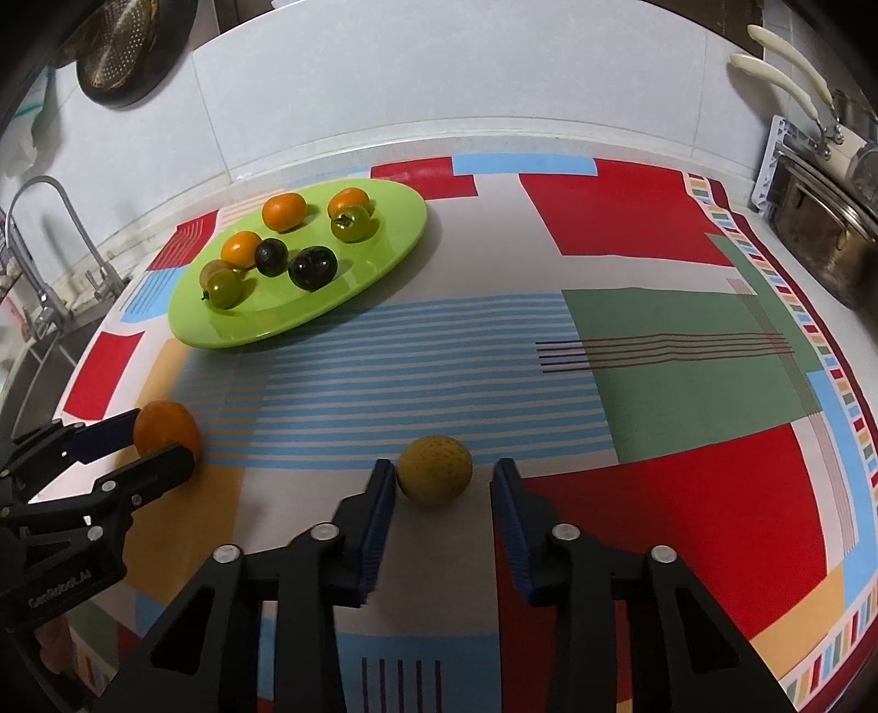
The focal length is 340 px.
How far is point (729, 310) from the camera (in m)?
0.17
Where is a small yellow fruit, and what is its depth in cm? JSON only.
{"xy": [434, 469], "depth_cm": 10.9}
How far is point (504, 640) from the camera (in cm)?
8.9
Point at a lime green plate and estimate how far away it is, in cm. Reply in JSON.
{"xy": [275, 305], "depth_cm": 19.6}
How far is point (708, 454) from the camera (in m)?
0.12
